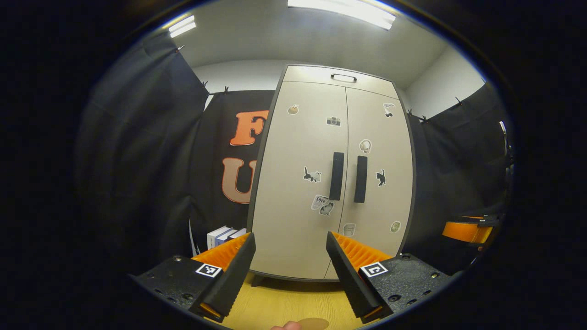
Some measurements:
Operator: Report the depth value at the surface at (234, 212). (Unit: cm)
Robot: approximately 85.0 centimeters
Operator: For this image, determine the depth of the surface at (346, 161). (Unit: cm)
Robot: approximately 41.0 centimeters
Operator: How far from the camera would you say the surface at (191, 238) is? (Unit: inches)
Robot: approximately 27.4 inches
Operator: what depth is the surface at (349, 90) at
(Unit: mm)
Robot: approximately 470 millimeters
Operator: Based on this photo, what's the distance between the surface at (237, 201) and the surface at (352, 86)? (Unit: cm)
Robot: approximately 94.2 centimeters
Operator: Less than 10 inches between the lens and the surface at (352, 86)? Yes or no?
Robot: no
